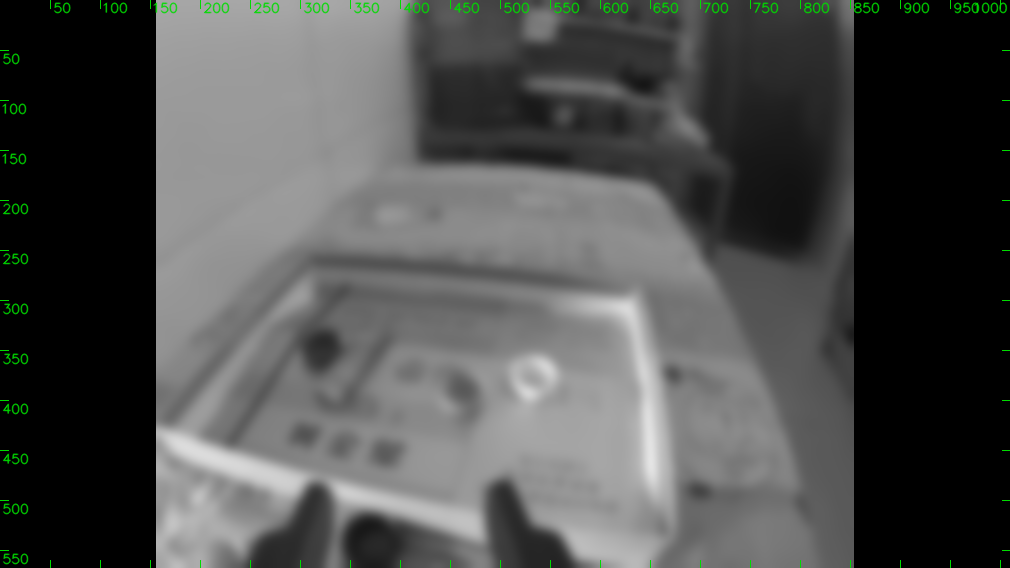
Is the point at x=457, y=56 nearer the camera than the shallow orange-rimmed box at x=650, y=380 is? no
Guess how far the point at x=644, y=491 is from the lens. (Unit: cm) Close to 22.5 cm.
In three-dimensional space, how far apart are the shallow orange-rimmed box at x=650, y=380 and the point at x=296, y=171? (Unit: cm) About 48.0 cm, straight-line.
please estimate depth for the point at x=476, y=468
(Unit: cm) Approximately 23.4 cm.
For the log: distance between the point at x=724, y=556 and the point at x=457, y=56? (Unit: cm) That's roughly 113.5 cm.
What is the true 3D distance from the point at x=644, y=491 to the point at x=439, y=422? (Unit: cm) Roughly 13.3 cm in a straight line.
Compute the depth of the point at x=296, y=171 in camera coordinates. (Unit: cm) Somewhere near 51.5 cm.
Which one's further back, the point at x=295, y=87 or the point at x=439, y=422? That's the point at x=295, y=87.
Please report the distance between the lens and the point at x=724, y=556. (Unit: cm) Roughly 19.2 cm from the viewpoint.
